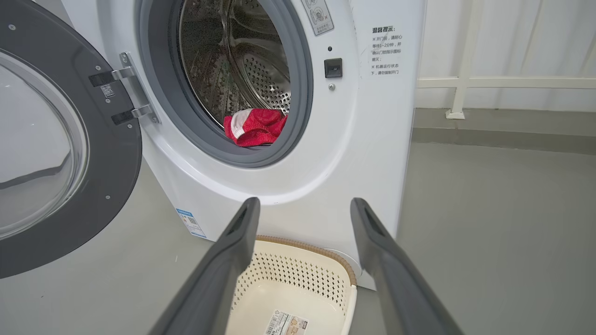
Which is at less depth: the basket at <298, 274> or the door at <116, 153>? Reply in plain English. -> The nearer one is the door.
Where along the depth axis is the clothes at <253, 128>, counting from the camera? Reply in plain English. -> Maybe 484 mm.
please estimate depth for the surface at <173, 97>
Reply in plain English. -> 451 mm, roughly.
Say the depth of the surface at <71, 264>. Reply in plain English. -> Looks like 715 mm.
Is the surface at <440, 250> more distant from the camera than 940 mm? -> no
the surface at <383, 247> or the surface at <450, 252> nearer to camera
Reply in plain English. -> The surface at <383, 247>, by the look of it.
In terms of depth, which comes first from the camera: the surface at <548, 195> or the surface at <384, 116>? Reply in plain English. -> The surface at <384, 116> is closer to the camera.
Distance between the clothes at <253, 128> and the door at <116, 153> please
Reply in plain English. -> Roughly 271 mm.
